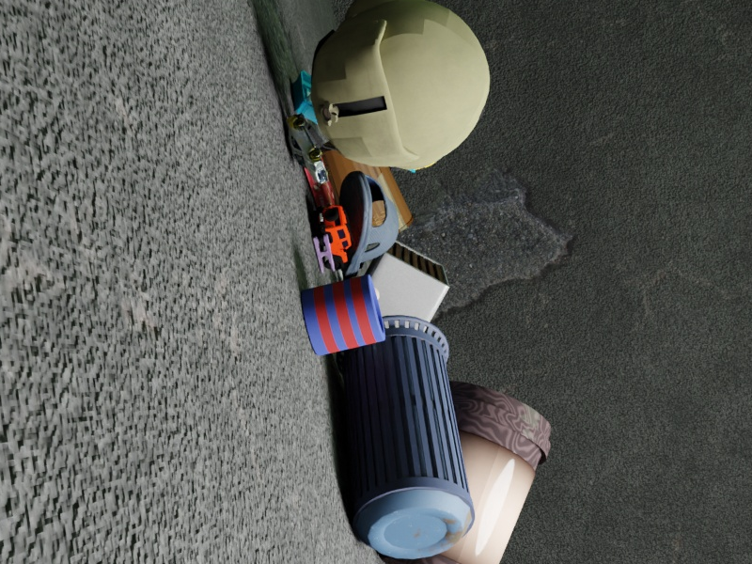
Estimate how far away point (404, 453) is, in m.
0.906
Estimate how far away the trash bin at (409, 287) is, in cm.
141.8
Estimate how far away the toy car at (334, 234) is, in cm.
118.5
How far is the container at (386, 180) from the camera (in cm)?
145.2
